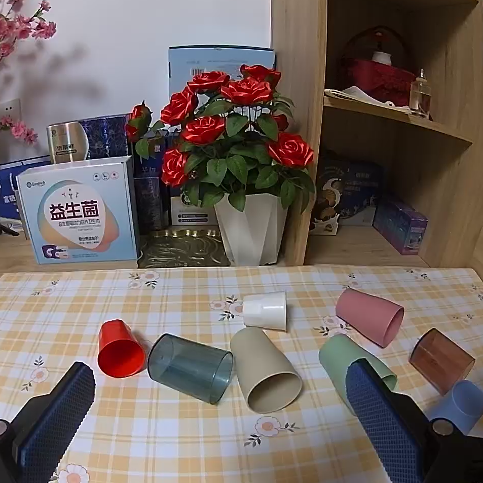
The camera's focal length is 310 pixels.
(1) Is it accurate to tell a viewer of this photo that the matt beige cup near (255, 351) sits on the right side of the blue cup near (463, 404)?
Solution: No.
(2) If a depth cutoff kept only the closer of the pink cup near (376, 317) and the blue cup near (463, 404), would the pink cup near (376, 317) be kept?
Solution: No.
(3) Does moving the pink cup near (376, 317) rightward, as the camera sees it, eat into the gap between it and the small white cup near (266, 310)?
Solution: No.
(4) Which direction should a lid resting on the matt beige cup near (255, 351) be shifted in the image to cover the pink cup near (376, 317) instead, left or right?
Solution: Right.
(5) A sideways reach starts at the blue cup near (463, 404) and ends at the small white cup near (266, 310). Which image direction is that, right or left?
Solution: Left.
